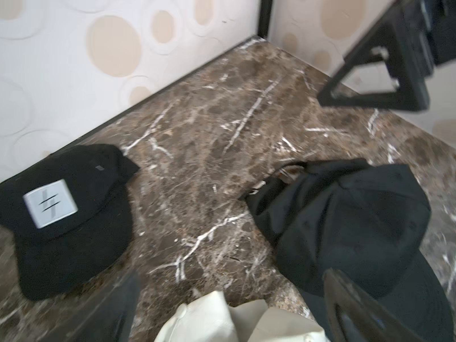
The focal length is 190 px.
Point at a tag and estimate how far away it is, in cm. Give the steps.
Pixel: (50, 203)
Endpoints: (42, 186), (58, 220)
Size in the image = √((58 − 42)² + (220 − 186)²) = 38 px
Physical size ≈ 5.0 cm
Distance from the camera = focal length × physical size / size in the image = 190 × 5.0 / 38 = 25.0 cm
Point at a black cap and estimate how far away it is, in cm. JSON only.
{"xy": [346, 220], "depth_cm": 21.6}
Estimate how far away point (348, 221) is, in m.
0.215
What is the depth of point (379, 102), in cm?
15.0
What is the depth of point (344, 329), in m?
0.080
